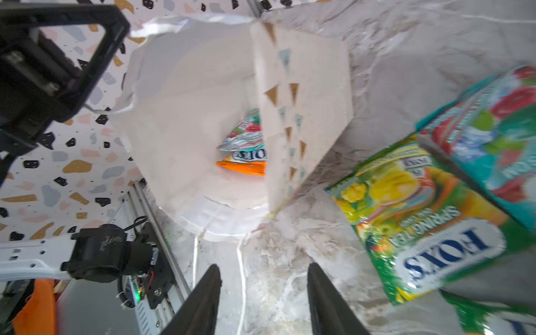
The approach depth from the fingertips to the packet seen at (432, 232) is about 9 cm.
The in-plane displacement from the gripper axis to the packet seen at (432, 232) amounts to 18 cm right and 6 cm down.
